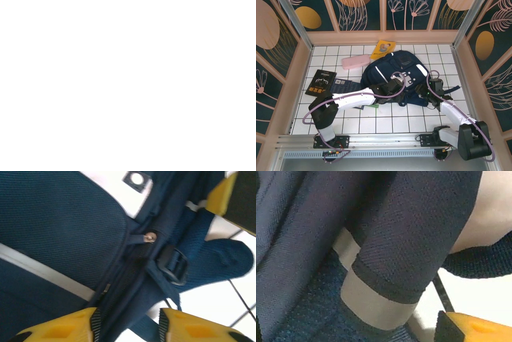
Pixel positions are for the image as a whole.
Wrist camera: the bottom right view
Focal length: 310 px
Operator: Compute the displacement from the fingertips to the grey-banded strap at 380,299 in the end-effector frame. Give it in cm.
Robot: Right: 1.1 centimeters, up: 0.5 centimeters, forward: 0.8 centimeters.
